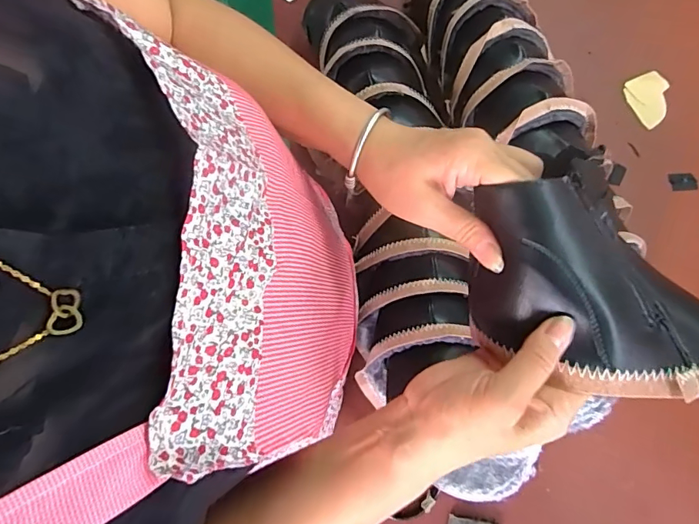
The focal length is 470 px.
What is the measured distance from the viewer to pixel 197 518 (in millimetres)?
228

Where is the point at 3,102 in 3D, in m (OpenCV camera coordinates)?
(-0.132, -0.062, 0.192)

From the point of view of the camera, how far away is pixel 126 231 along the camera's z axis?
211 mm

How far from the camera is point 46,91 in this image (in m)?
0.203

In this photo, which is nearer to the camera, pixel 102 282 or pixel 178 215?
pixel 102 282

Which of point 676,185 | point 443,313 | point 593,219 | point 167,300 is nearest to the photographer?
point 167,300

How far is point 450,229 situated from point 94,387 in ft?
0.694

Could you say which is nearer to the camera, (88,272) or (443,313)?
(88,272)

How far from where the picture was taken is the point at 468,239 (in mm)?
306

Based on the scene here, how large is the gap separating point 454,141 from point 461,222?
0.175 feet

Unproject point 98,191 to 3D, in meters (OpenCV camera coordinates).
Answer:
(-0.105, -0.031, 0.209)

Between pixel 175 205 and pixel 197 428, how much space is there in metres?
0.102

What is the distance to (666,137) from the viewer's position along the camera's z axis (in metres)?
0.704

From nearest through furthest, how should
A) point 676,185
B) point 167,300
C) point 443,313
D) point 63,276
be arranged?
point 63,276 < point 167,300 < point 443,313 < point 676,185

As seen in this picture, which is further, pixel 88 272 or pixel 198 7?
pixel 198 7

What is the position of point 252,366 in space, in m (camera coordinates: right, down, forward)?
(-0.049, 0.054, 0.259)

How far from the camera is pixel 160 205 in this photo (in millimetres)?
224

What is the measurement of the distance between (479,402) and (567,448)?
0.463 m

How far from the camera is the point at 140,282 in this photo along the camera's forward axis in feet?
0.684

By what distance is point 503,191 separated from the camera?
290 mm

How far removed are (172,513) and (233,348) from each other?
0.237ft

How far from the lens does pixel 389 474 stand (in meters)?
0.301
